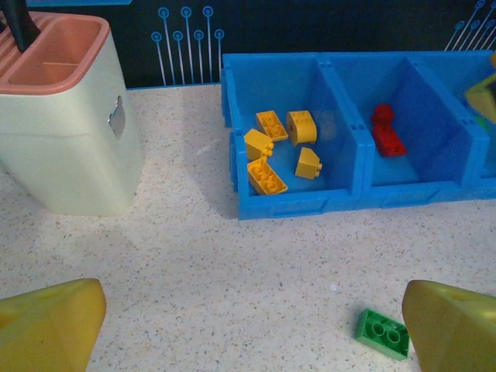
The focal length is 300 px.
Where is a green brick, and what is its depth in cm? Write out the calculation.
Location: (377, 331)
Edges: (377, 350), (391, 319)
Size in pixels = sqrt((391 - 377)**2 + (350 - 319)**2) = 34 px
Actual size ~ 3.6 cm
Depth = focal length * actual size / size in pixels = 300 * 3.6 / 34 = 31.8 cm
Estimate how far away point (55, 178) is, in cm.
33.0
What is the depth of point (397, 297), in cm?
35.6
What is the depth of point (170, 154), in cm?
47.3
